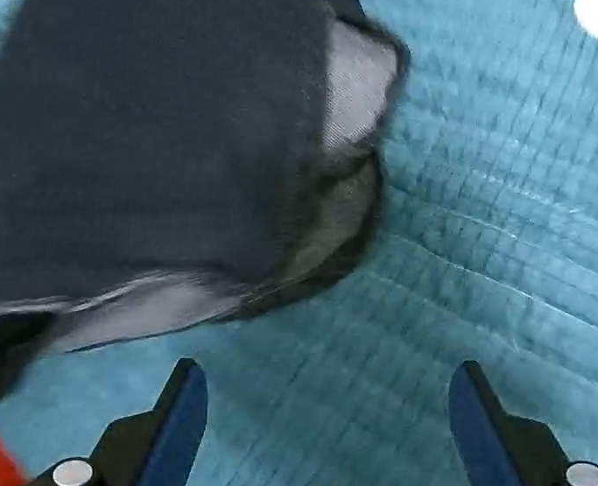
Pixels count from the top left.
Question: From this vantage point, how far off is the point at x=460, y=193? (Unit: m) Reply in plain English.
Answer: The depth of the point at x=460, y=193 is 0.20 meters.

Question: From this vantage point, how far off is the point at x=358, y=338? (Unit: m) Reply in plain English.
Answer: The depth of the point at x=358, y=338 is 0.19 meters.

Question: From this vantage point, how far off is the point at x=420, y=66? (Unit: m) Reply in plain English.
Answer: The depth of the point at x=420, y=66 is 0.22 meters.

Question: From this vantage point, how far off is the point at x=284, y=112? (Unit: m) Reply in plain English.
Answer: The depth of the point at x=284, y=112 is 0.22 meters.

Question: From this vantage point, how far off is the point at x=208, y=220? (Unit: m) Reply in plain English.
Answer: The depth of the point at x=208, y=220 is 0.21 meters.

Question: From this vantage point, how far off is the point at x=430, y=432? (Unit: m) Reply in plain English.
Answer: The depth of the point at x=430, y=432 is 0.17 meters.

Question: From the camera, how far is the point at x=404, y=402? (Unit: m) Reply in plain English.
Answer: The range from the camera to the point at x=404, y=402 is 0.18 meters.

Question: Please determine how far apart the point at x=284, y=112 and the point at x=208, y=220 are. (Unit: m) Reply in plain English.
Answer: From the point at x=284, y=112 to the point at x=208, y=220 it is 0.05 meters.

